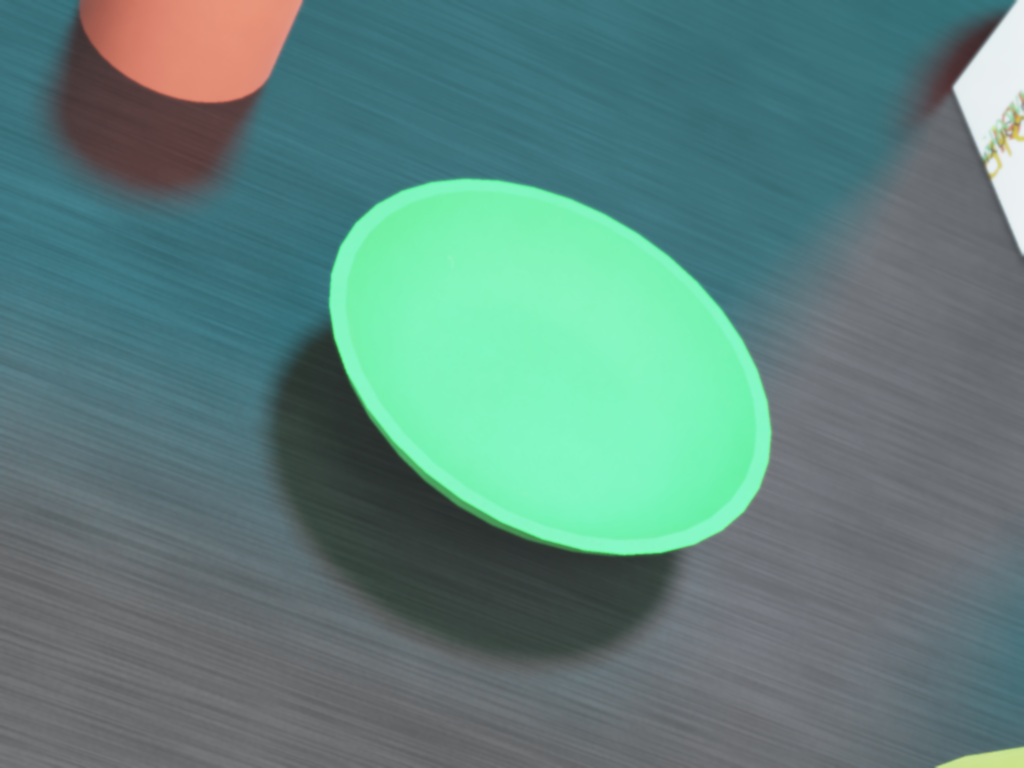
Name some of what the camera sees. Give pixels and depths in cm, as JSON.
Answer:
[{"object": "bowl", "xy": [548, 368], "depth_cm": 42.7}]

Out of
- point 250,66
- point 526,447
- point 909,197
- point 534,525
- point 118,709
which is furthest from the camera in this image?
point 909,197

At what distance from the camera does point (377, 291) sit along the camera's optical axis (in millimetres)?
412

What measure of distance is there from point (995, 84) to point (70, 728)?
0.323 meters

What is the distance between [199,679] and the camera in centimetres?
34.9

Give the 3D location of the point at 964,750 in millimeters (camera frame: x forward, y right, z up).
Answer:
(411, 88, -72)

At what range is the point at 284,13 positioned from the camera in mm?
434

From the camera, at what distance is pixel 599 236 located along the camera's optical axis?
44.0 centimetres

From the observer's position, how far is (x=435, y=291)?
0.426 m

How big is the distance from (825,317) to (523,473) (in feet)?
0.358

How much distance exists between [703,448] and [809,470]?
0.035m

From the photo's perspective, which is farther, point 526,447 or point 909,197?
point 909,197

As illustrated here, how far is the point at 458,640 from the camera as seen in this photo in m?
0.377

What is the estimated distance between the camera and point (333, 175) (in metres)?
0.444

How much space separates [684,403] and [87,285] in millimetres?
122

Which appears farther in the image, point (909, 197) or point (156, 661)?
point (909, 197)

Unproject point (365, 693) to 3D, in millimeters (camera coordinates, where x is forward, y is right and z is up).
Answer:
(361, -25, -53)

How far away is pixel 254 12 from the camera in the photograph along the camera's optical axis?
1.400 ft
